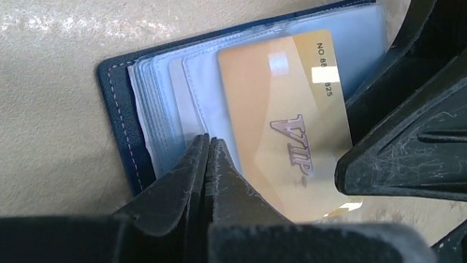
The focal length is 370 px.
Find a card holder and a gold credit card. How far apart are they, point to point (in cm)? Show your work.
Card holder: at (113, 77), depth ≈ 13.7 cm
Gold credit card: at (284, 95), depth ≈ 16.2 cm
Offset across the image ≈ 6.8 cm
Depth offset = 16.2 - 13.7 = 2.5 cm
Distance = sqrt(offset across the image^2 + depth offset^2) = sqrt(6.8^2 + 2.5^2) = 7.2 cm
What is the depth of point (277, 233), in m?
0.03
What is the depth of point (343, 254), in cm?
3.1
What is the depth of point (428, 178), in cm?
14.1
